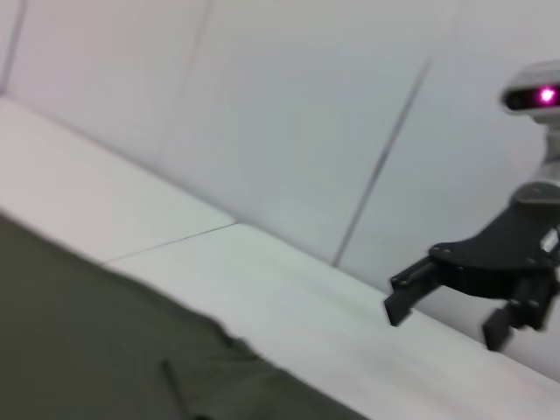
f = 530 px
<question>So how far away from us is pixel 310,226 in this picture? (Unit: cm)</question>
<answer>89.5 centimetres.</answer>
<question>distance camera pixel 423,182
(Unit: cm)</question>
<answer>81.9 centimetres.</answer>
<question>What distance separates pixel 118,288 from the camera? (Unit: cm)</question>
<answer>56.7 centimetres.</answer>
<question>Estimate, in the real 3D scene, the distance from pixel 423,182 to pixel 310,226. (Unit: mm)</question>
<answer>197 millimetres.</answer>
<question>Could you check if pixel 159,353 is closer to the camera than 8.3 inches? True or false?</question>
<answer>False.</answer>
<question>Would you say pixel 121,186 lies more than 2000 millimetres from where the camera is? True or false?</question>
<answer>False.</answer>
